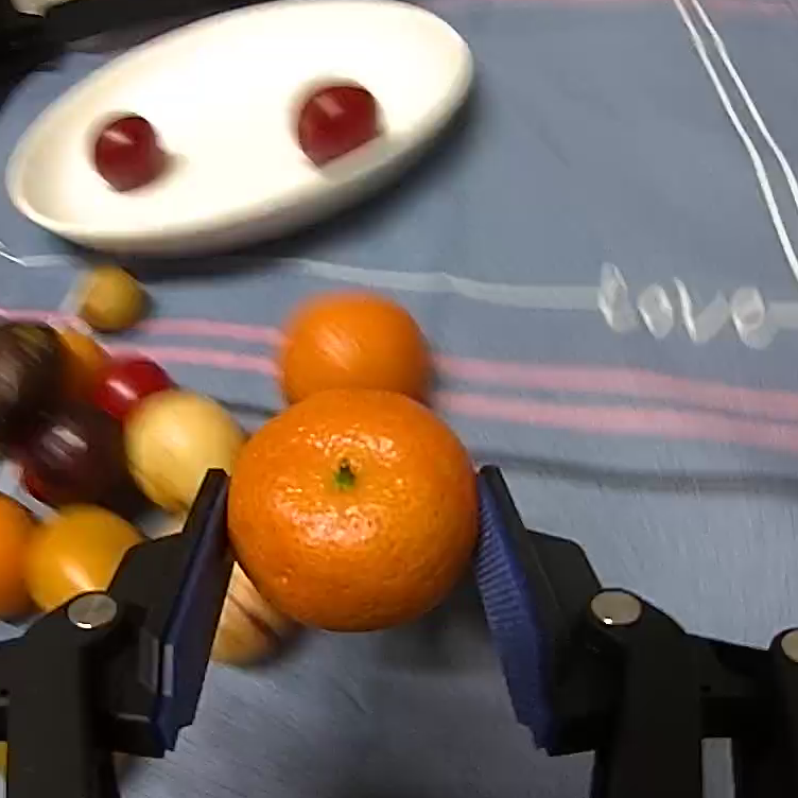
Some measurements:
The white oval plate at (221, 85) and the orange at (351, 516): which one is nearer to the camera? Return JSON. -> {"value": "orange"}
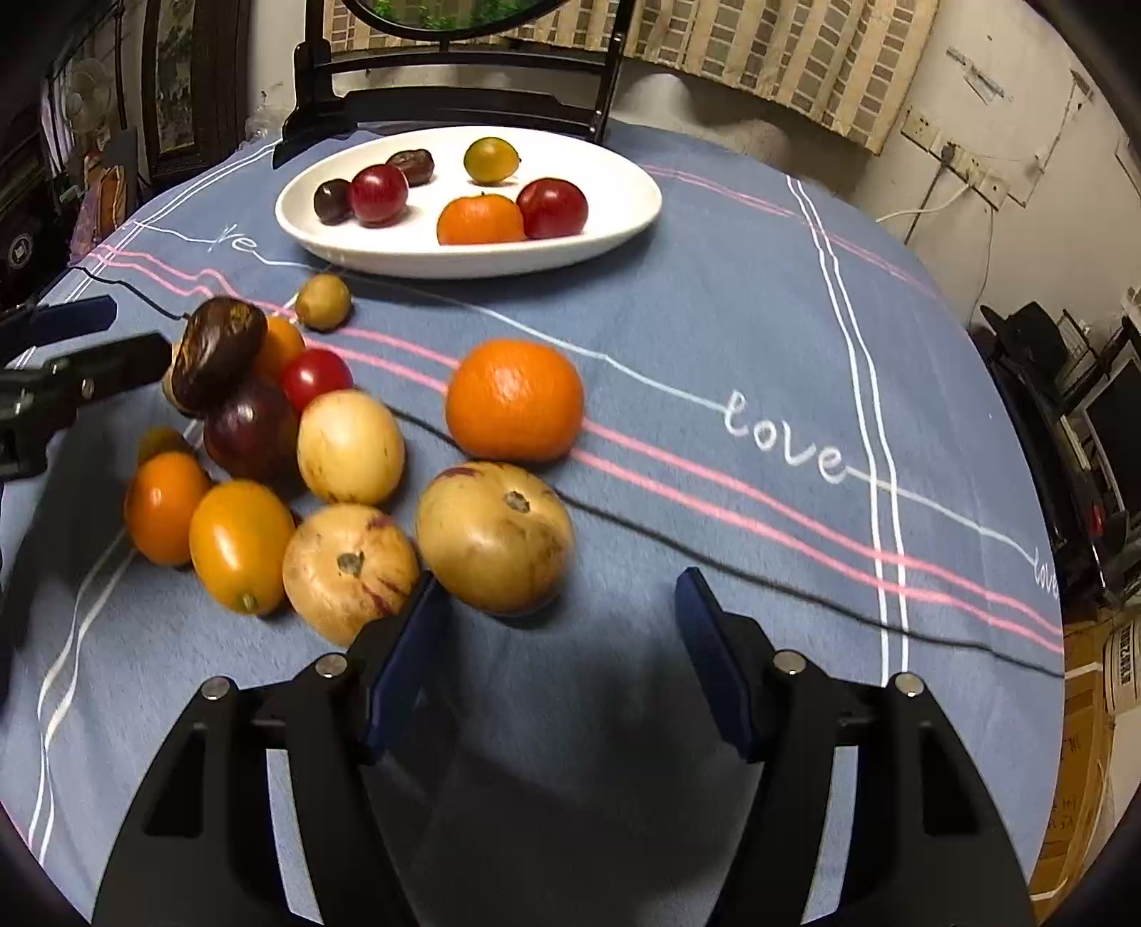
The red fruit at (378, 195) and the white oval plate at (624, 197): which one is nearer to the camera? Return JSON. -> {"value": "red fruit"}
